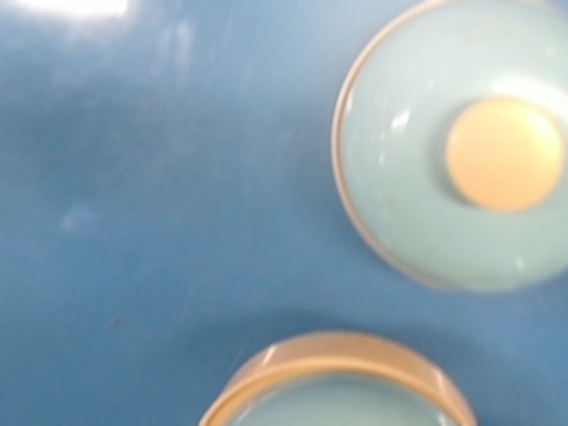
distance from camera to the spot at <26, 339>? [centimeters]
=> 18.5 cm
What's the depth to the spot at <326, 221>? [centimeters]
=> 16.9 cm
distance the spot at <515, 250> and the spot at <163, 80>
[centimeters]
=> 8.9 cm
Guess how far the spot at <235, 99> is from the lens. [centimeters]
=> 16.9 cm
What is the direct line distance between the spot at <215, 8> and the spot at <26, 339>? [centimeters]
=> 9.2 cm
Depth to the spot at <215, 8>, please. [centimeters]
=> 16.6 cm
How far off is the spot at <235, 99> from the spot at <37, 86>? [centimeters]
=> 4.6 cm
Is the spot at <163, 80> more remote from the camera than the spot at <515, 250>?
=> Yes
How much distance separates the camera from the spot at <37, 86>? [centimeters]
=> 17.5 cm
